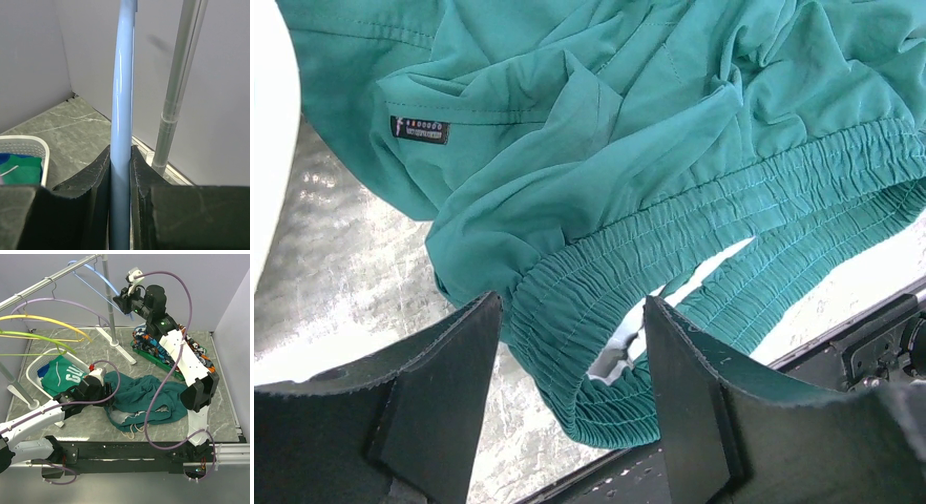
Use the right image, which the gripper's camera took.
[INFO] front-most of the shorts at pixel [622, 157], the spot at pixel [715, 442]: the spot at pixel [715, 442]
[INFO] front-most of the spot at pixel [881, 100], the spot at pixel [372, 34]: the spot at pixel [372, 34]
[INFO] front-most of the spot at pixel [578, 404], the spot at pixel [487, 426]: the spot at pixel [578, 404]
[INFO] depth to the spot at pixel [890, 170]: 10.2 inches
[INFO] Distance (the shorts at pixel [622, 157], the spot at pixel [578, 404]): 5.0 inches
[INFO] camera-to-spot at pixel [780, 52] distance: 10.0 inches
